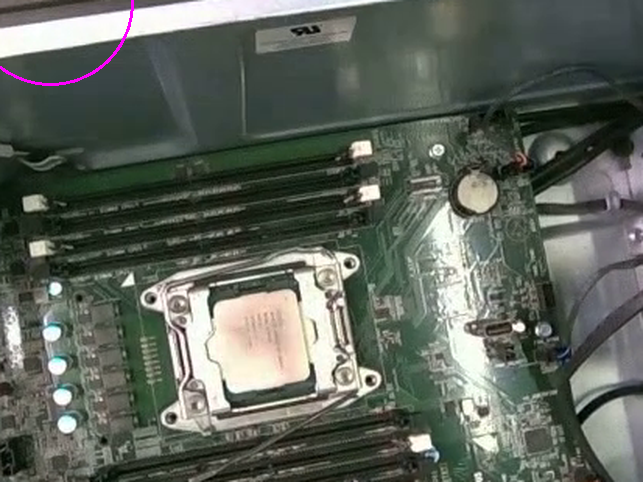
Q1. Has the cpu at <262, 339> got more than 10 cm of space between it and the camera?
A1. yes

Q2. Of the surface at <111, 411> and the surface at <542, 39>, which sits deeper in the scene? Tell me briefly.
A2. Looks like the surface at <111, 411>.

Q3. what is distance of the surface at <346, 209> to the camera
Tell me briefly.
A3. I'd estimate 29.7 cm.

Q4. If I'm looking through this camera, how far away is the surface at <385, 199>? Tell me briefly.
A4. Close to 30.1 cm.

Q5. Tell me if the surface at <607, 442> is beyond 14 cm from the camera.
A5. yes

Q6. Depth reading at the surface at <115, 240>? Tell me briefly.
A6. 28.2 cm from the camera.

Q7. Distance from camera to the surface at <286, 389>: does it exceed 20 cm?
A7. yes

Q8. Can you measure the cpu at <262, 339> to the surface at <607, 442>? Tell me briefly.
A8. roughly 18.7 cm

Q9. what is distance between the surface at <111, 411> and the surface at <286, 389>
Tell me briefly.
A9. approx 8.0 cm

